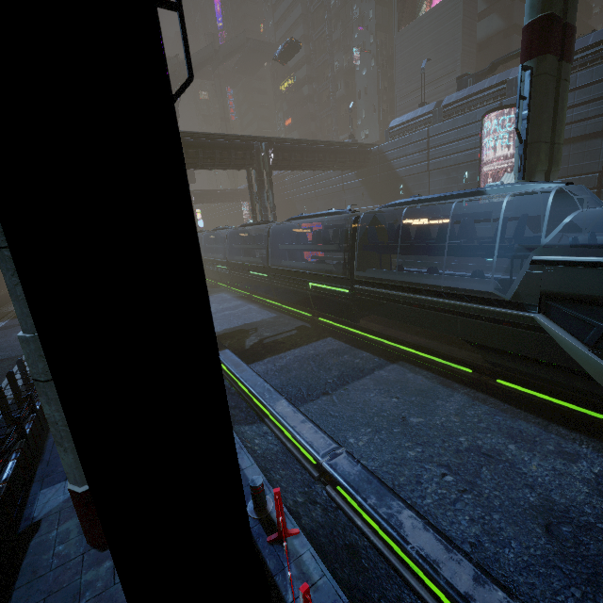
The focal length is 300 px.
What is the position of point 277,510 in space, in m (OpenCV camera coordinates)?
(-0.36, 3.15, 4.55)

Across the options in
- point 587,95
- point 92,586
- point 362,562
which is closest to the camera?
point 92,586

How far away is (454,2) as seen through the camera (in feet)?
108

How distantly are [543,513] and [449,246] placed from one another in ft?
22.4

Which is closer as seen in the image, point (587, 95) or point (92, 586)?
point (92, 586)

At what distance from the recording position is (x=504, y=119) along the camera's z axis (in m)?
22.0

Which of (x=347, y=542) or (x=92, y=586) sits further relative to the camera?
(x=347, y=542)

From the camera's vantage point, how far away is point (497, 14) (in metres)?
32.3

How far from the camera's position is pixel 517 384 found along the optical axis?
9.41 metres

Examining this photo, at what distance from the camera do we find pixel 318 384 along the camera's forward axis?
11.1 m

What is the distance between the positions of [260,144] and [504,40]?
29.3m

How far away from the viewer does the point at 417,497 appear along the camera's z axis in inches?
249

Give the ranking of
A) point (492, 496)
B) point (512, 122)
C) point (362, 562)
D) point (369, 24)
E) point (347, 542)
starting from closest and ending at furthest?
point (362, 562) < point (347, 542) < point (492, 496) < point (512, 122) < point (369, 24)

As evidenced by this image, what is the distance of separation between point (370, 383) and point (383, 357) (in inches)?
88.4

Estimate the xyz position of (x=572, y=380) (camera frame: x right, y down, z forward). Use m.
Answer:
(6.87, 1.99, 7.64)

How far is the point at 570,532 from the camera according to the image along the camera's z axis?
17.7 feet

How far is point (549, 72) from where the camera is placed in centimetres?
979

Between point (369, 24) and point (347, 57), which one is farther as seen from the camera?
point (347, 57)

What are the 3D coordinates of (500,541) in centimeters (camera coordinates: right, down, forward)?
(354, 426, 536)

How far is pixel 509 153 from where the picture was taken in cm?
2223

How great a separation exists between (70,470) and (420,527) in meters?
5.55

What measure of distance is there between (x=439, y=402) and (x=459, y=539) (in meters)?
4.35

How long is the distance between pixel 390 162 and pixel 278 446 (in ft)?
101
